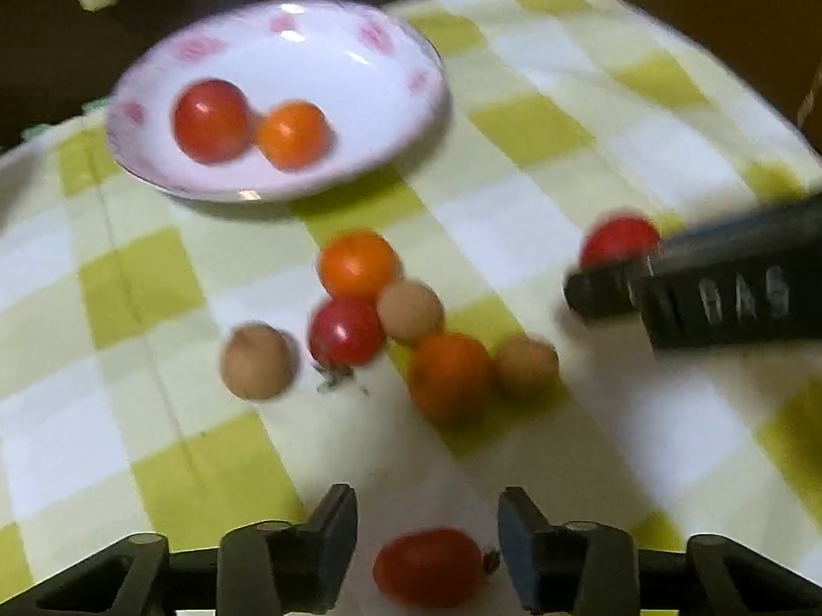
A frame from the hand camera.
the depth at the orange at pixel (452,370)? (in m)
0.209 m
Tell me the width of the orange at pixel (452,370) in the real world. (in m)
0.031 m
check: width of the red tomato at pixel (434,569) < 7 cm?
Yes
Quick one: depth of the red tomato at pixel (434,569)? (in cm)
17.8 cm
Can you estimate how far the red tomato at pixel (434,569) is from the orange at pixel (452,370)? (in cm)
7.0 cm
